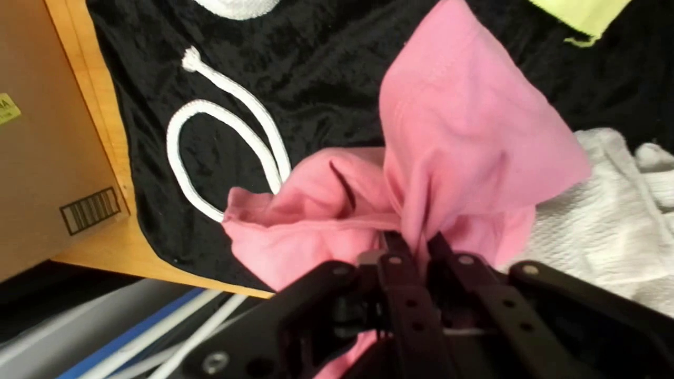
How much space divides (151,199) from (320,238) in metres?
0.43

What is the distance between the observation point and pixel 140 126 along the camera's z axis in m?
0.48

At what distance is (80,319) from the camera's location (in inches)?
42.75

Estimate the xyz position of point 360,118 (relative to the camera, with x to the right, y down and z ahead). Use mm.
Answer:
(21, -72, 379)

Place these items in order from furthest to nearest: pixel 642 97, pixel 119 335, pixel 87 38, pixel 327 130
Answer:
pixel 119 335 > pixel 87 38 > pixel 327 130 > pixel 642 97

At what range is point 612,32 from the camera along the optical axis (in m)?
0.29

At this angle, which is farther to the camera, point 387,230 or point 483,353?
point 387,230

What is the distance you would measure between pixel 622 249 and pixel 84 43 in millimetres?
600

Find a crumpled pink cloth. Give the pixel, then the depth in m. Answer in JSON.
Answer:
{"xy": [457, 127], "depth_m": 0.145}

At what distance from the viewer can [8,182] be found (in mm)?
420

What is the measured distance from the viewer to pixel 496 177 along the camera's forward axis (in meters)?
0.15

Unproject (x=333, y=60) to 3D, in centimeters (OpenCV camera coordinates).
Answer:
(-0.5, -12.5, 36.9)

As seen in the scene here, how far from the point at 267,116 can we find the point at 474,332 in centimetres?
35.3

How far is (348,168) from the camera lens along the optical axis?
173 millimetres

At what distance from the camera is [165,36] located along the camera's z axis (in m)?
0.42

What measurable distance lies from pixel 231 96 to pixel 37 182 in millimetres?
251

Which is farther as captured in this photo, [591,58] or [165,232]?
[165,232]

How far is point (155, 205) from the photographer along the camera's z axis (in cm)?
52.7
